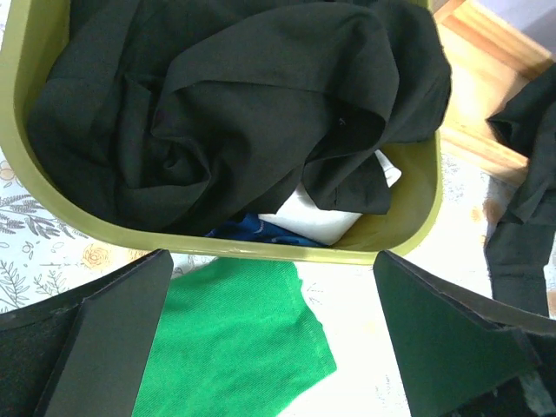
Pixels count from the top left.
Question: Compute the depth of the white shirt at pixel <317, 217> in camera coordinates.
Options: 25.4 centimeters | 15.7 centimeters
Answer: 25.4 centimeters

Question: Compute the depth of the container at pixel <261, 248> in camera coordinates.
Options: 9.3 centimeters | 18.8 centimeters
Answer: 18.8 centimeters

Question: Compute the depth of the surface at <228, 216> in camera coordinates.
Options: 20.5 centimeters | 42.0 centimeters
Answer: 20.5 centimeters

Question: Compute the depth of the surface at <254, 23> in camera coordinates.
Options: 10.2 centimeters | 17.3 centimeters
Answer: 17.3 centimeters

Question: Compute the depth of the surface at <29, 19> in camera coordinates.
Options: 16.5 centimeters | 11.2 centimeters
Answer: 16.5 centimeters

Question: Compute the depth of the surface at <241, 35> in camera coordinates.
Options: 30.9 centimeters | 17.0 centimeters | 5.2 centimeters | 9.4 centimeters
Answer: 17.0 centimeters

